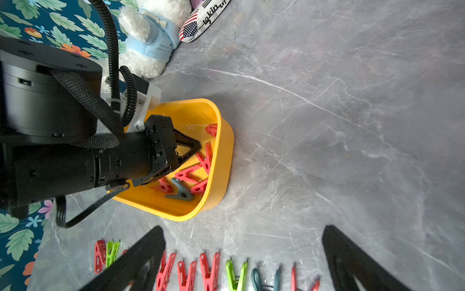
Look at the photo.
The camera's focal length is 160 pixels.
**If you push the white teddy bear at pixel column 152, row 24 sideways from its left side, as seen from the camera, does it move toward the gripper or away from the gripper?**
toward the gripper

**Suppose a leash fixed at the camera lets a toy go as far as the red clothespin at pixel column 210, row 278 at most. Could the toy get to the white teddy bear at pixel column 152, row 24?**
no

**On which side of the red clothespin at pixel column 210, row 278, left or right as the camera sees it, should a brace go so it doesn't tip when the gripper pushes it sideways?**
left

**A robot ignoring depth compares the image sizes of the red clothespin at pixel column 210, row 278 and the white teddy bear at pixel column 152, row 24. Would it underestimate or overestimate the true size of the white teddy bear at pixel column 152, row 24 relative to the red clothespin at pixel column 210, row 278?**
underestimate

